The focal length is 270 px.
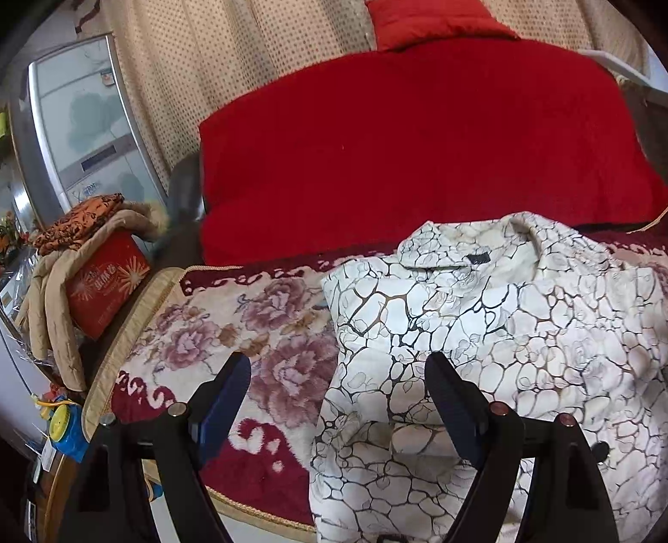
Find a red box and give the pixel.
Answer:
[104,286]

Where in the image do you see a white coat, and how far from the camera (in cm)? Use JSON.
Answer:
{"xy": [500, 346], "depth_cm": 21.5}

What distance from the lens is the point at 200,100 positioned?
0.816 m

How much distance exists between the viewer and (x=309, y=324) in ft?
1.248

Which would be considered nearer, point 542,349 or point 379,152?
point 542,349

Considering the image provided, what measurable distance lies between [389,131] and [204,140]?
2.043 ft

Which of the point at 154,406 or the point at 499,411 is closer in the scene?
the point at 499,411

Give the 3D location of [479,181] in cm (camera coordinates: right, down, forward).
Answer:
(30.5, -19.2, 46.8)

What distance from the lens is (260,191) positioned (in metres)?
0.670

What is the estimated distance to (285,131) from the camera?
0.631m

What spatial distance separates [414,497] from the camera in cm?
14.6

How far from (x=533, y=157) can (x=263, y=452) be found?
2.318ft

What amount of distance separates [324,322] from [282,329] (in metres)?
0.072

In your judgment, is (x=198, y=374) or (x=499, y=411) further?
(x=198, y=374)

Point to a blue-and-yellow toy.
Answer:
(66, 427)

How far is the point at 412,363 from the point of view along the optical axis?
237 millimetres

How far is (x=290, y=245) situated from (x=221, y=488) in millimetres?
511

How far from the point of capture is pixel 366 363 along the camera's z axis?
0.246 meters

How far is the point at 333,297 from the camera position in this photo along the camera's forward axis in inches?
13.43

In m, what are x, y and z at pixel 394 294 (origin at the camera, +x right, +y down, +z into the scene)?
(0.066, 0.025, 0.282)

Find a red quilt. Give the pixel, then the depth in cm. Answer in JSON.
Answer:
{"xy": [414, 152], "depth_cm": 52.3}

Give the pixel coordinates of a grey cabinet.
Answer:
(78, 122)

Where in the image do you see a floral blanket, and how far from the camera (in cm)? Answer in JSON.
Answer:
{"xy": [233, 333], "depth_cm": 41.9}
